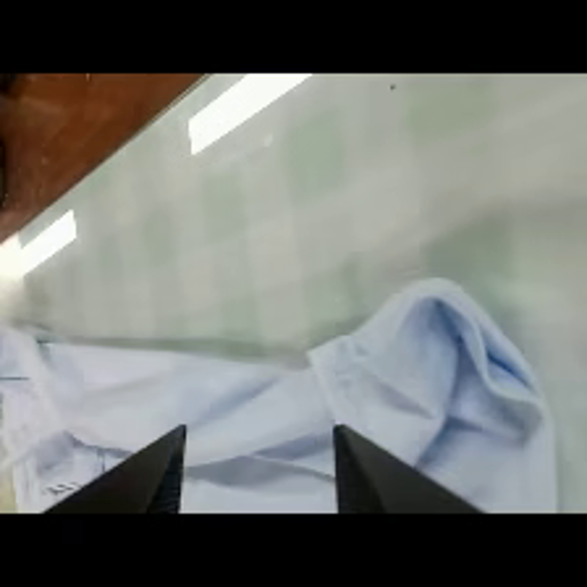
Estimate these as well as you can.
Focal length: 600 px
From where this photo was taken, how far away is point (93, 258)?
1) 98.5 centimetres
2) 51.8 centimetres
2)

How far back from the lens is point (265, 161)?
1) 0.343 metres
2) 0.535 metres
1)

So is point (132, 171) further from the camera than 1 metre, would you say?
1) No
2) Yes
1)

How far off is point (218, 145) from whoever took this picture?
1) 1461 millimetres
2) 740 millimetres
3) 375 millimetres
3)

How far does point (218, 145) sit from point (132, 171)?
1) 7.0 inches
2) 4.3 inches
2)

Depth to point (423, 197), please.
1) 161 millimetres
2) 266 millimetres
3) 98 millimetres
2)

